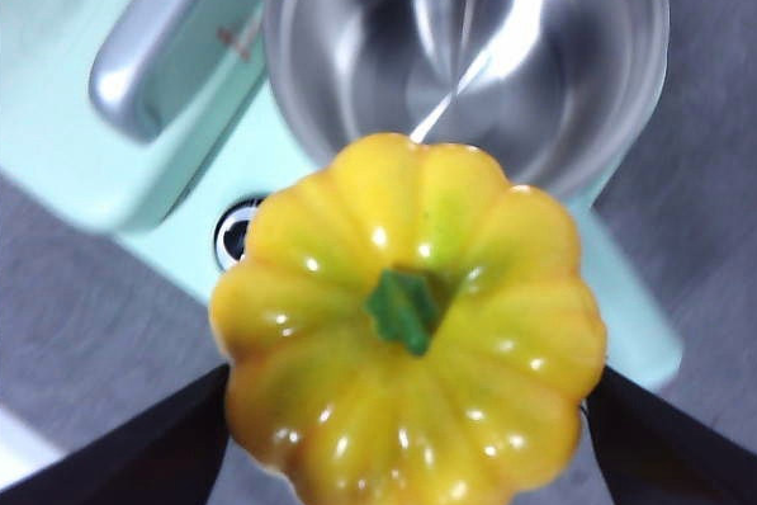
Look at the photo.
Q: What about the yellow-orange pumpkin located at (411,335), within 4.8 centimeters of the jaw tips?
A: yep
